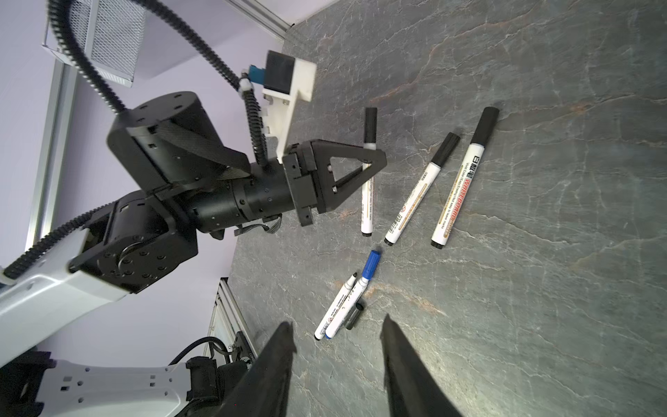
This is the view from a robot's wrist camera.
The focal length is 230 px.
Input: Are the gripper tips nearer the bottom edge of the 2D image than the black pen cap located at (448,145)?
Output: Yes.
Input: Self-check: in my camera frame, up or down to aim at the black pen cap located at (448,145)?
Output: up
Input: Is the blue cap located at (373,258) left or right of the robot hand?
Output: right
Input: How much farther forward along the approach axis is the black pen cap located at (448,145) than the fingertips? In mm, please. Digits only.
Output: 183
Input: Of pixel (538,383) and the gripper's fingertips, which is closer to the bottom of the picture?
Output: Pixel (538,383).
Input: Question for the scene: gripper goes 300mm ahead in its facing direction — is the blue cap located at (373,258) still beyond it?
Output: No.
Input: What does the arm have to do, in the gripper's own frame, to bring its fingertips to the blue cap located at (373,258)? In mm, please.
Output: 49 to the right; 107 down; 172 forward
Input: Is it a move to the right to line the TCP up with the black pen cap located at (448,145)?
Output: Yes.
